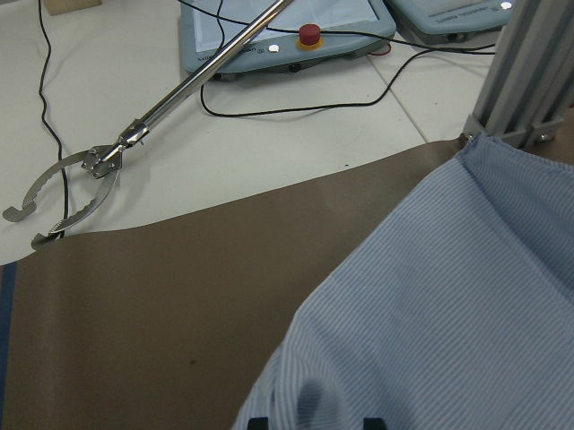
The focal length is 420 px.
From the camera, how far is point (291, 274)? Measure in mm.
=> 289 mm
Please identify which of point (437, 176) and point (134, 134) is nearest the camera.
=> point (437, 176)
depth from camera for point (216, 334)
Measure in mm.
=> 268 mm
